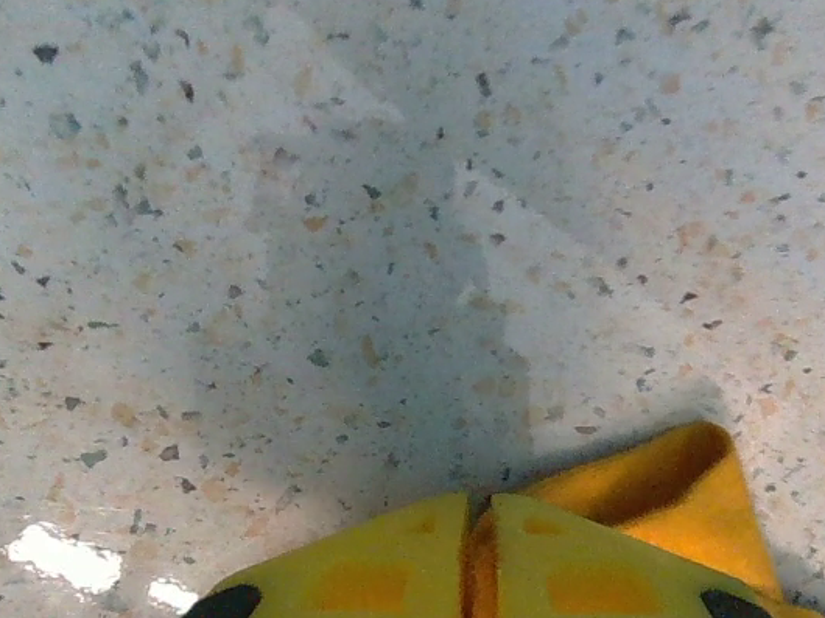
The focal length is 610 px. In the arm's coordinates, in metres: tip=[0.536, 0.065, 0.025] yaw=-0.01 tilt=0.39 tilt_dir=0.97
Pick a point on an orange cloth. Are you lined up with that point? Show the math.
Orange cloth: at (674, 475)
Where the gripper would land: (468, 499)
Gap right in the picture ≈ 0.034 m
Gap up in the picture ≈ 0.003 m
Picture right, in the arm's axes = (cos(yaw), sin(yaw)) = (cos(-0.01), sin(-0.01)) = (1.000, -0.010)
Picture up, in the arm's axes = (-sin(yaw), cos(yaw)) = (0.010, 1.000)
Move = gap right · picture right + gap up · picture up = 0.034 · (1.000, -0.010) + 0.003 · (0.010, 1.000) = (0.034, 0.003) m
New position = tip + move = (0.536, 0.065) + (0.034, 0.003) = (0.570, 0.068) m
Length of the move = √(0.034² + 0.003²) = 0.034 m
Lined up (within 0.02 m)? 0.034 ≥ 0.02, so no
